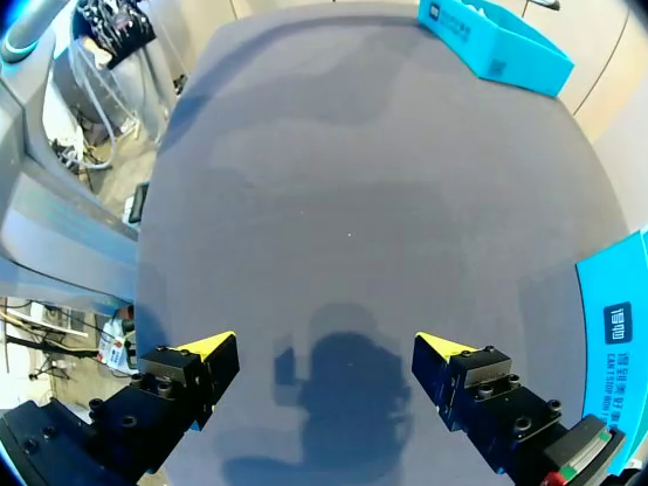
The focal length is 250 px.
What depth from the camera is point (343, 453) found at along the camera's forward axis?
7.47 inches

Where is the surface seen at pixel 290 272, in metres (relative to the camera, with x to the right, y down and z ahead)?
(-0.036, 0.032, 0.260)

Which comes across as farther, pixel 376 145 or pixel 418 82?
pixel 418 82

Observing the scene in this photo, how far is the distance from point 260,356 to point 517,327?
0.298 metres

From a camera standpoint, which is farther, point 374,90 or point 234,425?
point 374,90

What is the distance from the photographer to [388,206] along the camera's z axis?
0.902ft

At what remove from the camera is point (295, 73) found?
0.382 meters

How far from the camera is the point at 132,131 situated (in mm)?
1615

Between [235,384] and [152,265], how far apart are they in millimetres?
195

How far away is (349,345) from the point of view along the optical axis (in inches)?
9.08

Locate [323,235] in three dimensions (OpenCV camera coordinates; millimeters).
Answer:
(-1, -8, 271)

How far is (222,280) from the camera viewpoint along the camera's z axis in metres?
0.264

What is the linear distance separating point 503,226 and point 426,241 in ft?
0.384

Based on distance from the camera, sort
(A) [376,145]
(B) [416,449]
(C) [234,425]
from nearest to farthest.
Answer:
(B) [416,449]
(C) [234,425]
(A) [376,145]

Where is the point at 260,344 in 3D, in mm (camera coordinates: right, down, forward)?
(-67, 106, 238)

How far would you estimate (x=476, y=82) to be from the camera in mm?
351

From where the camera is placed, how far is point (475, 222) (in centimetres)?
25.9

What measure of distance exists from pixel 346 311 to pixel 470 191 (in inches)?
8.56

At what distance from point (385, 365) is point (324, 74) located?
18.12 inches

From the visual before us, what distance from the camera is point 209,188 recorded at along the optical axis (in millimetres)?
309

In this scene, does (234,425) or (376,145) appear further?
(376,145)

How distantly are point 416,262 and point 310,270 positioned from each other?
11.5 cm

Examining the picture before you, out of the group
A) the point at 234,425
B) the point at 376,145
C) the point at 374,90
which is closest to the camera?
the point at 234,425
